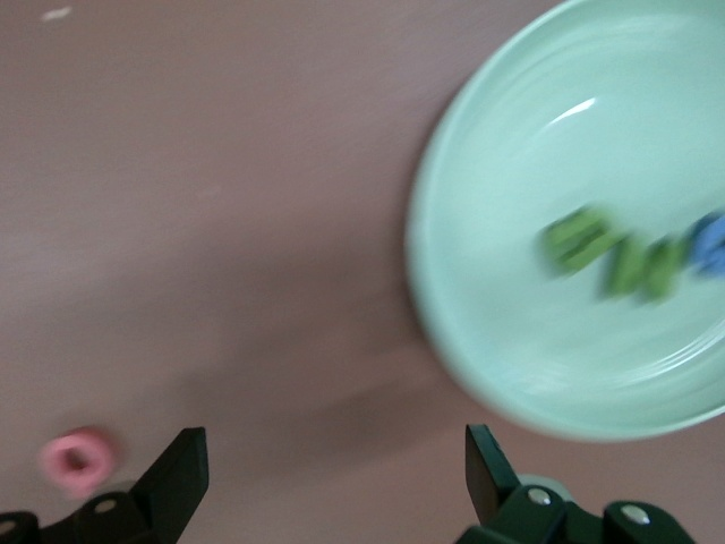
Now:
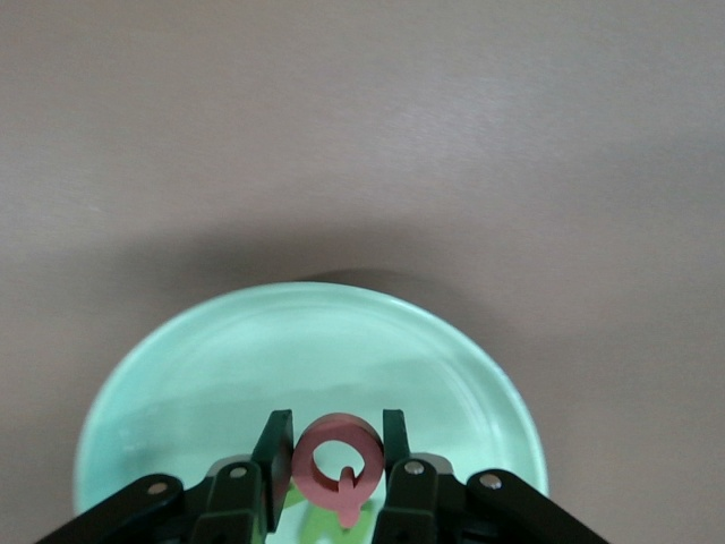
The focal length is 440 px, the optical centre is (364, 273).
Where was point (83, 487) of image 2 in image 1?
[425, 260]
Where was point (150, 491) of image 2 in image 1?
on the gripper
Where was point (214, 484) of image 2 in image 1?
on the gripper
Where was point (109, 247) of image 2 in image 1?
[382, 34]
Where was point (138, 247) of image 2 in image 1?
[411, 27]
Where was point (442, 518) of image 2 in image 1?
on the gripper
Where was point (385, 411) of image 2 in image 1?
on the gripper
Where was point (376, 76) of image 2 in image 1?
out of view
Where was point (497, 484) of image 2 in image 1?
on the gripper
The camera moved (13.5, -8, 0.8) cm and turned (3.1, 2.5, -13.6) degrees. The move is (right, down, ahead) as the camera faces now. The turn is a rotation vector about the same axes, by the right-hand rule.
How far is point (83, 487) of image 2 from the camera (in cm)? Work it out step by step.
In image 1: (425, 260)
Lens distortion: small
With the camera's turn undone = (425, 260) rotated by (-3.1, -2.5, 13.6) degrees = (404, 296)
Disparity in x = 404 - 83 = 321 px
Pixels from centre = 404 - 364 = 40 px
Depth = (focal length * move right - pixels from centre * move ahead) / disparity = (440 * 13.5 - 40 * 0.8) / 321 = (5940 - 32) / 321 = 5908 / 321 = 18.4 cm
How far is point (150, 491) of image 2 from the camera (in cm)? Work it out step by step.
In image 1: it moves with the camera, so can't triangulate
Estimated depth: about 10.6 cm
